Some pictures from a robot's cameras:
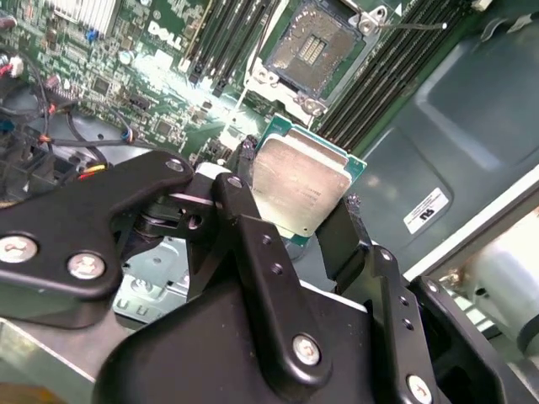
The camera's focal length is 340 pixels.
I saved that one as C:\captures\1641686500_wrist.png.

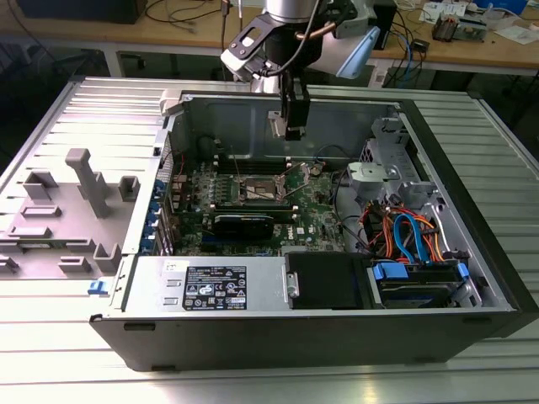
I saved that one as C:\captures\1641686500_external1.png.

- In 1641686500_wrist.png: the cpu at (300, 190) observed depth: 147 mm
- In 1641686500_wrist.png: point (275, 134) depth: 139 mm
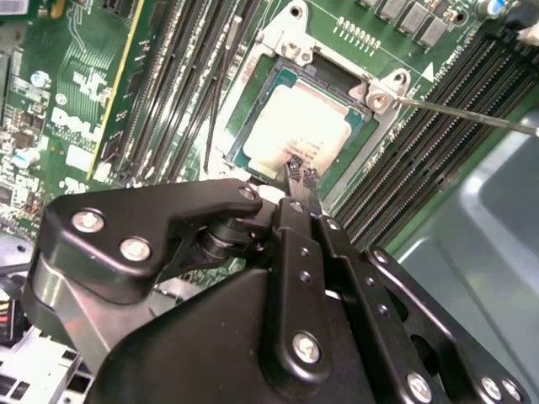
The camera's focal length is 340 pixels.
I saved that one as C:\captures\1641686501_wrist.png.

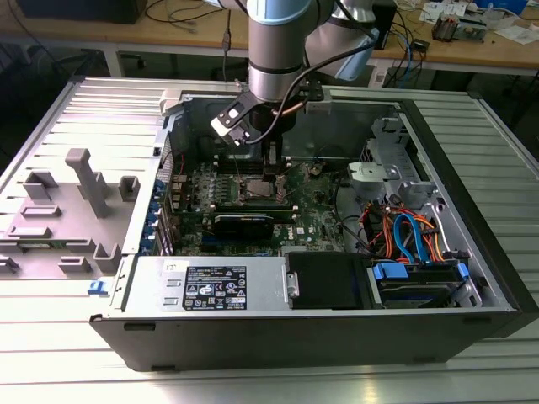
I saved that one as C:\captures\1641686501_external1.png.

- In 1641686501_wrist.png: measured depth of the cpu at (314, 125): 157 mm
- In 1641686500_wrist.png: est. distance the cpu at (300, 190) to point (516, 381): 95 mm
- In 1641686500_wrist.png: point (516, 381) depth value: 88 mm
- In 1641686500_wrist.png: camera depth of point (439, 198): 201 mm
